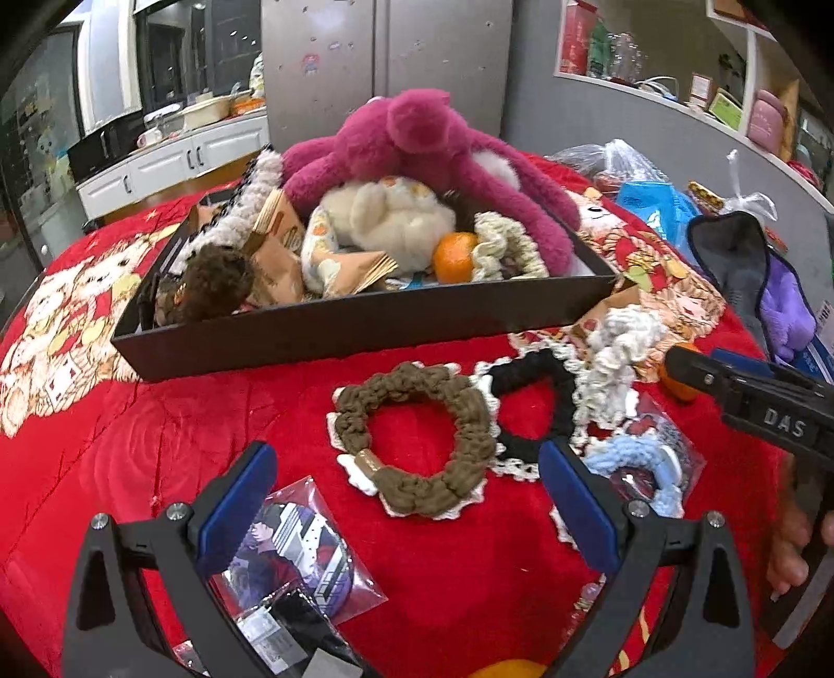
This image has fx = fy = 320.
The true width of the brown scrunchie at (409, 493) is 5.5 cm.
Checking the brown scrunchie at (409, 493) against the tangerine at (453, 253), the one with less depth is the brown scrunchie.
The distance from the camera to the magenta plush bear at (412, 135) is 12.8 cm.
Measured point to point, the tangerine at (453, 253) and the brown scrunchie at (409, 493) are 12.8 cm apart.
